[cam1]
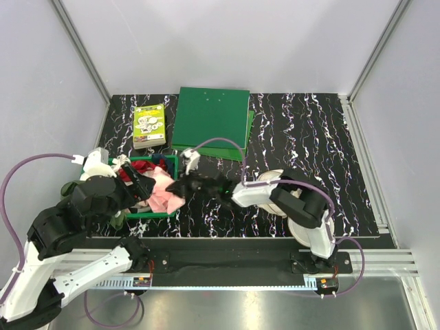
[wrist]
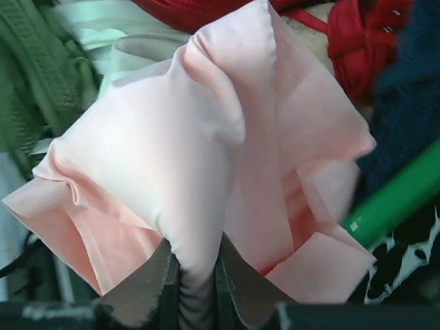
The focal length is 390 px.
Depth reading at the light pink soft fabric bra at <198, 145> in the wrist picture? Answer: 12.0 cm
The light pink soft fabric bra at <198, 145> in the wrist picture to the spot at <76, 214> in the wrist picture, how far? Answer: 5.8 cm
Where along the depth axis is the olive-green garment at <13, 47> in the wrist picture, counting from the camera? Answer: 25.6 cm
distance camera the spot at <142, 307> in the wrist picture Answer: 7.3 cm
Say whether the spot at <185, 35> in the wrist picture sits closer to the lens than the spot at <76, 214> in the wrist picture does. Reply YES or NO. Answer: NO
